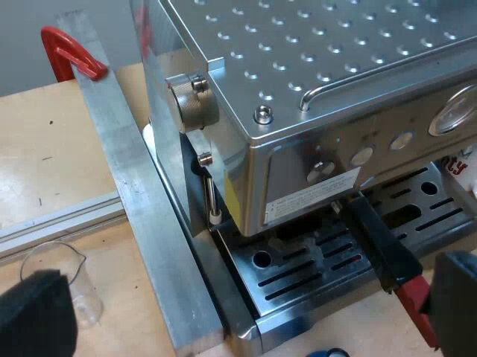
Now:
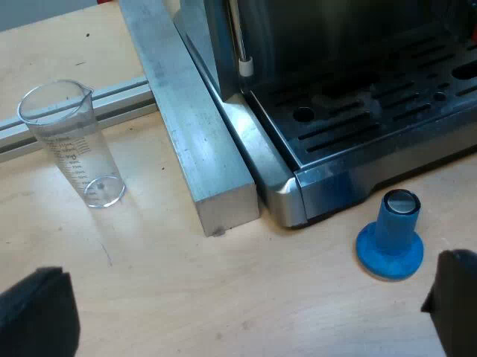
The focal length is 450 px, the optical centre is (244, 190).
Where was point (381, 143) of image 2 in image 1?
[323, 293]
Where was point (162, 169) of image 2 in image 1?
[136, 287]
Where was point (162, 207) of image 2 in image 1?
[138, 329]
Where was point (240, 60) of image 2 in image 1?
[211, 214]
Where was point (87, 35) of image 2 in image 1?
[51, 122]
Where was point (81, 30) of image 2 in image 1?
[44, 116]
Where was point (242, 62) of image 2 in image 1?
[213, 216]
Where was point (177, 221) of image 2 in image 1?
[151, 344]
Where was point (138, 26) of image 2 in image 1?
[108, 138]
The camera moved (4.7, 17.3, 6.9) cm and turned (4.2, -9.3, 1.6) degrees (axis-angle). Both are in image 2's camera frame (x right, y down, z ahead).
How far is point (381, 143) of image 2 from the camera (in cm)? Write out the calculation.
In image 1: (323, 293)
Lens distortion: small
With the camera's turn undone = (323, 293) rotated by (-4.2, 9.3, -1.6) degrees = (407, 330)
Parallax in y = 330 - 143 = 187 px
Pixels from centre = 330 - 190 = 140 px
Depth = (focal length · move down - pixels from centre · move ahead) / parallax = (450 · 17.3 - 140 · 6.9) / 187 = (7785 - 966) / 187 = 6819 / 187 = 36.5 cm
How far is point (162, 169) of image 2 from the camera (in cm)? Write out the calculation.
In image 1: (136, 287)
Lens distortion: small
With the camera's turn undone = (136, 287) rotated by (-4.2, 9.3, -1.6) degrees = (213, 321)
Parallax in y = 321 - 169 = 152 px
Pixels from centre = 321 - 190 = 131 px
Depth = (focal length · move down - pixels from centre · move ahead) / parallax = (450 · 17.3 - 131 · 6.9) / 152 = (7785 - 903.9) / 152 = 6881.1 / 152 = 45.3 cm
